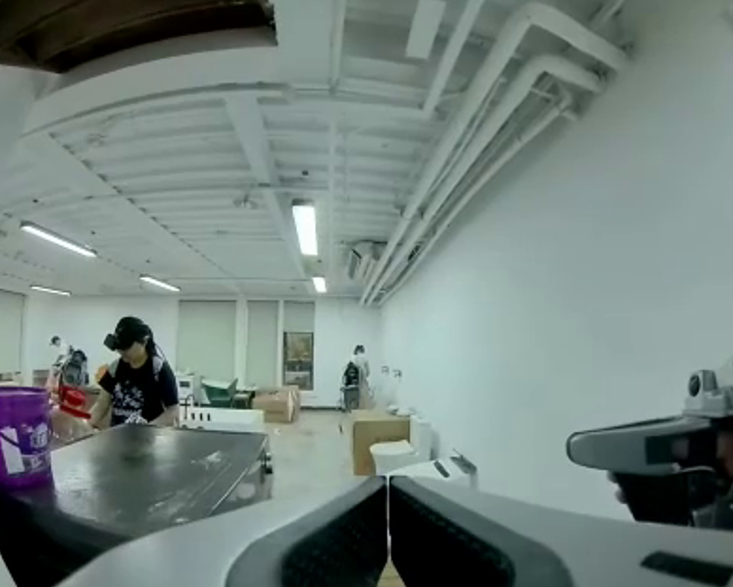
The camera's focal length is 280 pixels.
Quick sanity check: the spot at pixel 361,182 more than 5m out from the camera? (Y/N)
N
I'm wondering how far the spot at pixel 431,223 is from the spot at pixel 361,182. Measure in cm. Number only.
79.8
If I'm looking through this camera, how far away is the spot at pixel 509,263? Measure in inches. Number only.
68.6
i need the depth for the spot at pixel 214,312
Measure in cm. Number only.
504.6
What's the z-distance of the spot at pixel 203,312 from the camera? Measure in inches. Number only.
197.9
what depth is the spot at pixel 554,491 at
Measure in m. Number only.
1.025
